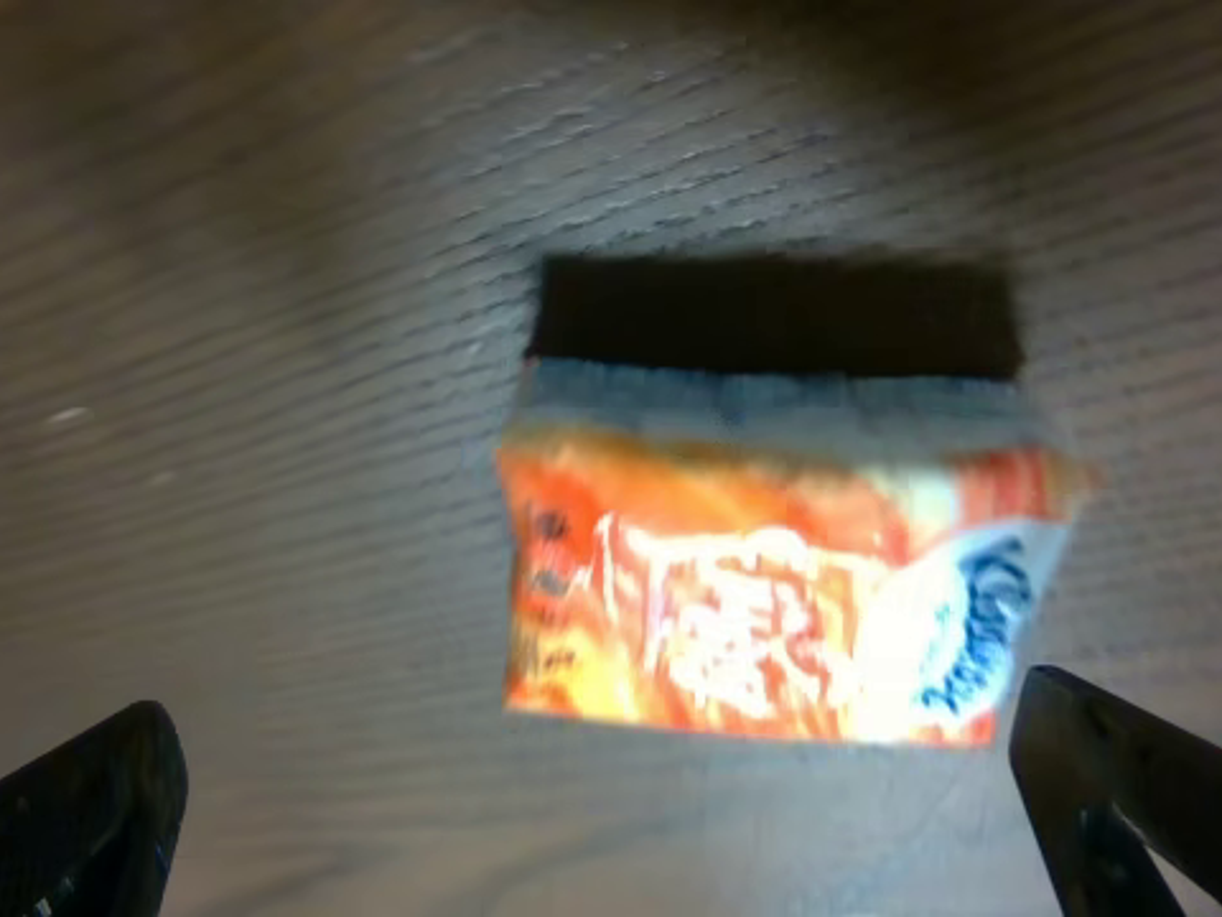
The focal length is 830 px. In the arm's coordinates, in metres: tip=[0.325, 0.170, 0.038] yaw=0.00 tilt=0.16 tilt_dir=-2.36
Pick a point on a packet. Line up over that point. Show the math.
Packet: at (790, 533)
Where the gripper would land: (593, 630)
Error right in the image ~ 0.024 m
Error up in the image ~ 0.019 m
Image right, in the arm's axes = (cos(yaw), sin(yaw)) = (cos(0.00), sin(0.00)) = (1.000, 0.000)
Image up, in the arm's axes = (-sin(yaw), cos(yaw)) = (0.000, 1.000)
Move = error right * image right + error up * image up = 0.024 * (1.000, 0.000) + 0.019 * (0.000, 1.000) = (0.024, 0.019) m
Goal = tip + move = (0.325, 0.170) + (0.024, 0.019) = (0.349, 0.189) m
Length of the move = sqrt(0.024**2 + 0.019**2) = 0.031 m
Lined up already (within 0.02 m)? 0.031 >= 0.02, so no
